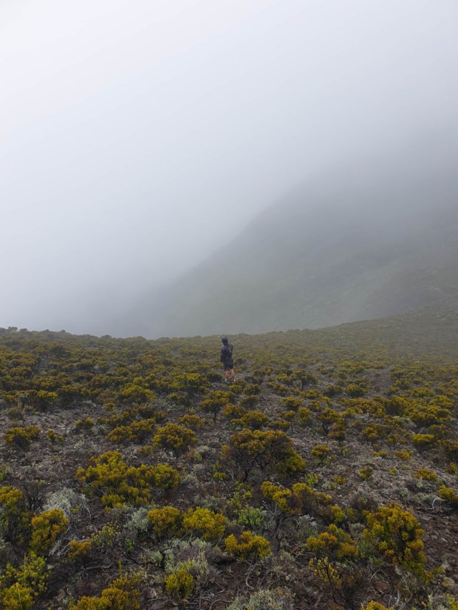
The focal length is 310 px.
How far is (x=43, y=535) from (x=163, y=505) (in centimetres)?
237

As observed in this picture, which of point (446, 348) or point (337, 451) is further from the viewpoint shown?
point (446, 348)

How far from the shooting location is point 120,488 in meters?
7.17

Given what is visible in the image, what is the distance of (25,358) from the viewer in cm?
1716

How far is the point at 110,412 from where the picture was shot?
12477 millimetres

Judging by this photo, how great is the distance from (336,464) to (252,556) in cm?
478

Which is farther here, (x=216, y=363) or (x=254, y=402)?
(x=216, y=363)

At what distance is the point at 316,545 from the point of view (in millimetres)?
5676

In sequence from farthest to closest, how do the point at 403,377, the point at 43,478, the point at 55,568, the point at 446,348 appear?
the point at 446,348 > the point at 403,377 > the point at 43,478 > the point at 55,568

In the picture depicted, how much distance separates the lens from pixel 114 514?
6.36m

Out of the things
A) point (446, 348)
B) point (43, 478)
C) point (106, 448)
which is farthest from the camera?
point (446, 348)

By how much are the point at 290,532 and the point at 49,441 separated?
751 centimetres

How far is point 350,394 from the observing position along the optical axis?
16.9 metres

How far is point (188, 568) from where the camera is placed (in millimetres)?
5082

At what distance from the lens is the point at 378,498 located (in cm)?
759

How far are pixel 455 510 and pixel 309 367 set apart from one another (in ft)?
52.6

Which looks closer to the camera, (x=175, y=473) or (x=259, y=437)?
(x=175, y=473)

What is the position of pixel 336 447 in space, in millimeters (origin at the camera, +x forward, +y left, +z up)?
(10578, -3703, -4914)

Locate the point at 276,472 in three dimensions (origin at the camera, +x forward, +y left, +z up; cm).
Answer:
(865, -133, -470)

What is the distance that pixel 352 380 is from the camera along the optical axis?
62.7 feet

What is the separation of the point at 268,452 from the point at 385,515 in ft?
11.8

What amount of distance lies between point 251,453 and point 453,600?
513 centimetres

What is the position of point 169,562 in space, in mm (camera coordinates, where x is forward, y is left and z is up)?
(5277, 1029, -4417)
